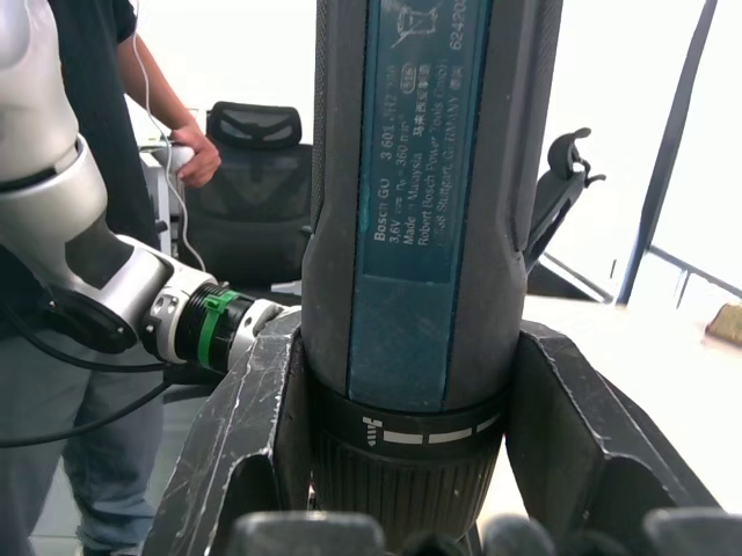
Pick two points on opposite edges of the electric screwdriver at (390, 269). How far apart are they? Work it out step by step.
Real size: about 3.5 cm
Edge pixels: (304, 265), (526, 277)
Size in the image = sqrt((526 - 304)^2 + (277 - 265)^2) = 222 px
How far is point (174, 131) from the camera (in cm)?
88.6
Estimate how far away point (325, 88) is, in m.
0.065
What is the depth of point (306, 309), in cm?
7.6
